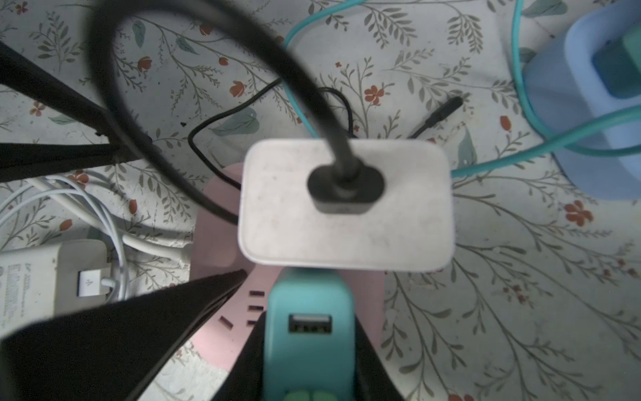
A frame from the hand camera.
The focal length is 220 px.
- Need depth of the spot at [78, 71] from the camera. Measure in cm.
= 17.5
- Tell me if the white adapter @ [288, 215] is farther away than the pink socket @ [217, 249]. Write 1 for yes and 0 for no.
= 0
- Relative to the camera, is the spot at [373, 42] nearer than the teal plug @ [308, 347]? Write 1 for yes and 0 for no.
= 0
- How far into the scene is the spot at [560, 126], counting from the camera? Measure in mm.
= 129
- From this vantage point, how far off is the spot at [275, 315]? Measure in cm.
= 6.5
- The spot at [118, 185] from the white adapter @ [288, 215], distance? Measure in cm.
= 16.3
